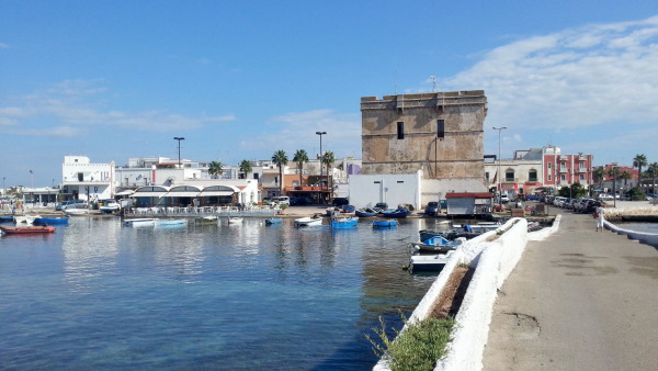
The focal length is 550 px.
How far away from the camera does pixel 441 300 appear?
38.9 ft

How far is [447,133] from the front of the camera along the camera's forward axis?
250 ft

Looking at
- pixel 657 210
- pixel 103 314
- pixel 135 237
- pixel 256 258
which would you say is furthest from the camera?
pixel 657 210

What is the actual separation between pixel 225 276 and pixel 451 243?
45.4 feet

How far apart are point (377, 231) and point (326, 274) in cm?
2584

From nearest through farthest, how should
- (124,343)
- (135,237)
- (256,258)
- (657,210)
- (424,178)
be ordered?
1. (124,343)
2. (256,258)
3. (135,237)
4. (657,210)
5. (424,178)

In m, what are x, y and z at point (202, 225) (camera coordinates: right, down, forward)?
(-14.61, 4.62, 63.75)

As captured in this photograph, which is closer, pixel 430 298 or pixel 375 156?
pixel 430 298

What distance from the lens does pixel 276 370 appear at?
44.5 ft

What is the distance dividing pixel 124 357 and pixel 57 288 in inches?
484

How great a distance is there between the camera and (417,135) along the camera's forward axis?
77.2 m

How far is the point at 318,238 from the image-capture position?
46500 mm

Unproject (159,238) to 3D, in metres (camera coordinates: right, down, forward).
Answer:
(-14.96, 4.70, 48.81)

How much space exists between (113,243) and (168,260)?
13.4m

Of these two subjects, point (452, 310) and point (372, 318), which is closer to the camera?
point (452, 310)

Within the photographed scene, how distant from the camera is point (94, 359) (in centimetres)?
1485

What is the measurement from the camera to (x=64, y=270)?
1209 inches

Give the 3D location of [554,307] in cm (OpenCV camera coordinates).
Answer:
(487, 264, 1195)

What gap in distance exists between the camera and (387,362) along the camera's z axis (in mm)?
7383

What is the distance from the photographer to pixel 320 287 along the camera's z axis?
946 inches

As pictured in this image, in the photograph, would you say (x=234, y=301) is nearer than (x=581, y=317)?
No

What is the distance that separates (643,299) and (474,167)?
64.5m

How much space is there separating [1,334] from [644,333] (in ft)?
58.2
